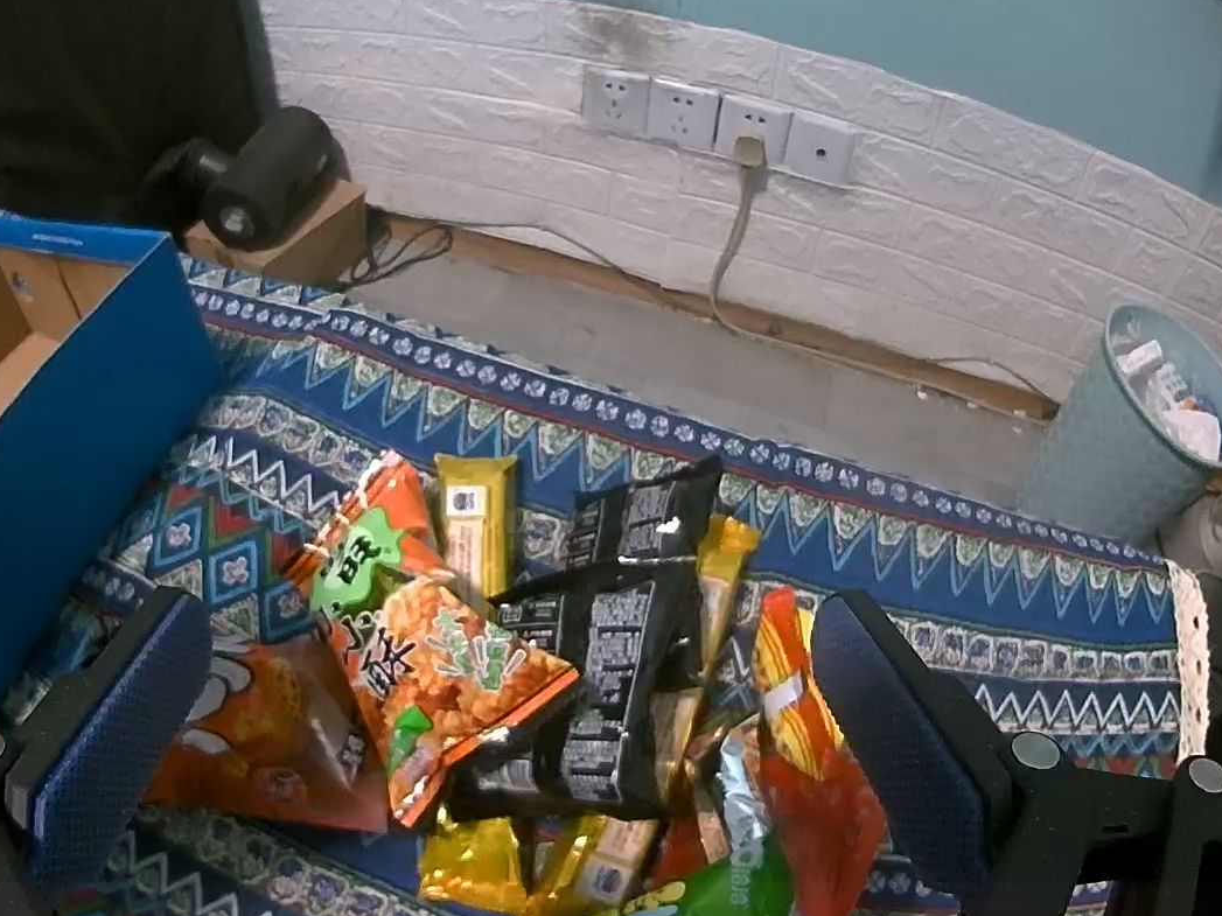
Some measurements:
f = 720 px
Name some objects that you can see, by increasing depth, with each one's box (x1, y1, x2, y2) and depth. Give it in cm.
1. orange snack bag: [287, 452, 578, 826]; 23.2 cm
2. yellow snack packet: [419, 802, 526, 914]; 24.5 cm
3. orange snack bag: [145, 636, 387, 832]; 24.7 cm
4. black snack bag: [451, 562, 701, 819]; 25.5 cm
5. black snack bag: [566, 455, 724, 568]; 30.3 cm
6. yellow snack packet: [652, 513, 761, 799]; 32.7 cm
7. yellow snack packet: [434, 455, 517, 600]; 34.5 cm
8. white power socket: [782, 113, 856, 186]; 75.4 cm
9. white power socket: [714, 95, 792, 165]; 76.9 cm
10. white power socket: [647, 79, 721, 152]; 80.4 cm
11. white power socket: [581, 67, 650, 139]; 82.5 cm
12. brown cardboard box: [184, 180, 368, 286]; 101.6 cm

